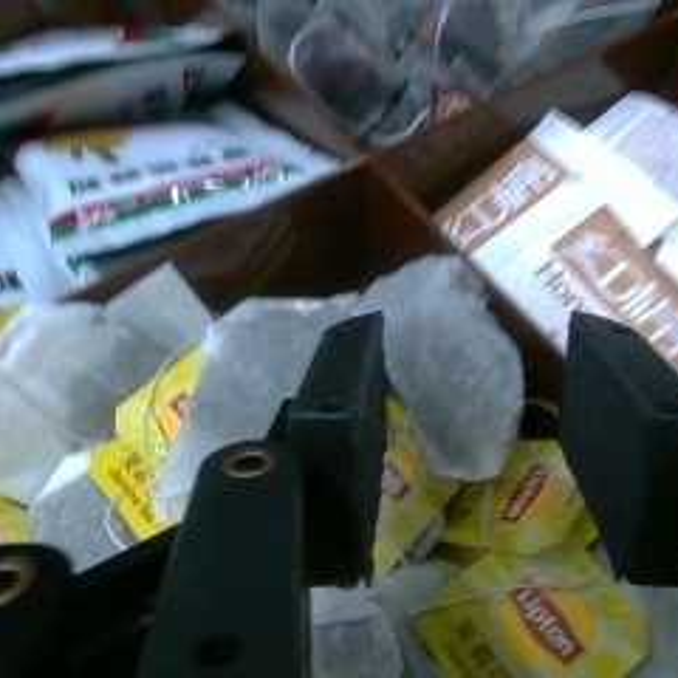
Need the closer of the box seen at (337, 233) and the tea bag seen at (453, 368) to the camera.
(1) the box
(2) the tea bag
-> 2
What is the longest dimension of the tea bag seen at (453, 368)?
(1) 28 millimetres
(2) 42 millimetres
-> 2
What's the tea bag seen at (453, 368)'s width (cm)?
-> 2.3 centimetres.
